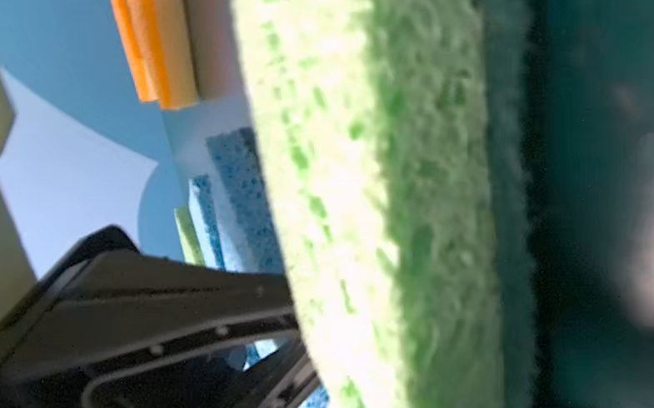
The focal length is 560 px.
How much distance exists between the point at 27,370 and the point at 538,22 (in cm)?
13.7

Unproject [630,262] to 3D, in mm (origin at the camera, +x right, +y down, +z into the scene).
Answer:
(35, 6, 61)

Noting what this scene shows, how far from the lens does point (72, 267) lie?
7.20 inches

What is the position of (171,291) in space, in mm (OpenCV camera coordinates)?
(-37, 20, 158)

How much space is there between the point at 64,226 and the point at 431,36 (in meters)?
0.76

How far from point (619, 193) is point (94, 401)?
0.453ft

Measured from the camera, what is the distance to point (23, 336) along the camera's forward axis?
0.519 ft

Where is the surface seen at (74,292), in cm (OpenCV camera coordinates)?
(-6.2, 2.0, 16.5)

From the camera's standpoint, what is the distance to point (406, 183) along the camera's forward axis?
0.07m

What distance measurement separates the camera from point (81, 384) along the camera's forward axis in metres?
0.16

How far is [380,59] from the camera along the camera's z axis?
6.0 cm

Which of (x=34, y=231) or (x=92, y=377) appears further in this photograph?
(x=34, y=231)

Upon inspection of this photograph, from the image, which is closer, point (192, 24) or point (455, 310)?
point (455, 310)

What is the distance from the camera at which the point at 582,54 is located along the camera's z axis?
0.192 feet

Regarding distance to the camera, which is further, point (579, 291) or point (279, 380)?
point (279, 380)

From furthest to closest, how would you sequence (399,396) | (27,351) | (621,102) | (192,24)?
(192,24) → (27,351) → (399,396) → (621,102)

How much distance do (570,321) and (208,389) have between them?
0.404 ft

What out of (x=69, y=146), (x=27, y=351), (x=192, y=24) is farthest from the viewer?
(x=69, y=146)

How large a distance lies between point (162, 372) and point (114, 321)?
22 mm

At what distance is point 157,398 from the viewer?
0.16m

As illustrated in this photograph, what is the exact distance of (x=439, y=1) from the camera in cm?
5.9

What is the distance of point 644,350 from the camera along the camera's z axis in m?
0.06
